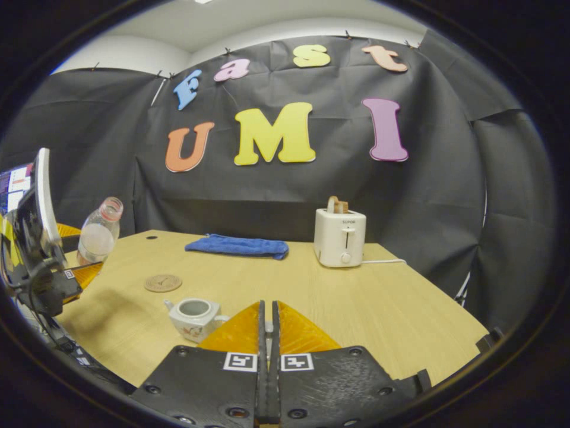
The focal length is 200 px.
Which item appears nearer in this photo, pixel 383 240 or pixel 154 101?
pixel 383 240

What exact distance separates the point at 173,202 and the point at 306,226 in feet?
2.236

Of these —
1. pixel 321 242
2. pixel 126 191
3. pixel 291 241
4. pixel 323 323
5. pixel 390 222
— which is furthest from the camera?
pixel 126 191

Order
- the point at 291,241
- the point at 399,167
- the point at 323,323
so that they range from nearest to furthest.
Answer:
the point at 323,323, the point at 399,167, the point at 291,241

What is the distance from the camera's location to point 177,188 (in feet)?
2.776

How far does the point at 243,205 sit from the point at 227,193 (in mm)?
99

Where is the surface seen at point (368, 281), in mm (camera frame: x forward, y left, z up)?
(396, -204, -181)

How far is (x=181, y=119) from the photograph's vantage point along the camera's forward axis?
874 millimetres

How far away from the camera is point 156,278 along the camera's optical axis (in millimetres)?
352

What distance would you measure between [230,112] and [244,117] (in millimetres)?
104

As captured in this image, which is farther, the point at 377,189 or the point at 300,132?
the point at 300,132

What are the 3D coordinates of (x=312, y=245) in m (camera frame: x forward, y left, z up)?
(0.729, -0.108, -0.139)

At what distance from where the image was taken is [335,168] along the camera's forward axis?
668 mm

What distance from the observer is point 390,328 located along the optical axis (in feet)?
0.683

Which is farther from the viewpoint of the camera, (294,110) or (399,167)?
(294,110)

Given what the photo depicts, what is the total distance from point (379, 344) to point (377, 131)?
0.715 m

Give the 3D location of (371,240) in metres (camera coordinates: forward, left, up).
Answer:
(0.700, -0.354, -0.118)

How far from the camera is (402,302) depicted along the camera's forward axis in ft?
0.911

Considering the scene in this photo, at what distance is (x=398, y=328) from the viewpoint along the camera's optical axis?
203 mm

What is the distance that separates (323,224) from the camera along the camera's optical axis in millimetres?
511

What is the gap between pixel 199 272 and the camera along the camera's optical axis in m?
0.431

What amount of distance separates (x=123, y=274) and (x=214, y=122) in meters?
0.866

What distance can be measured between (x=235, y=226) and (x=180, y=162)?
1.674 feet
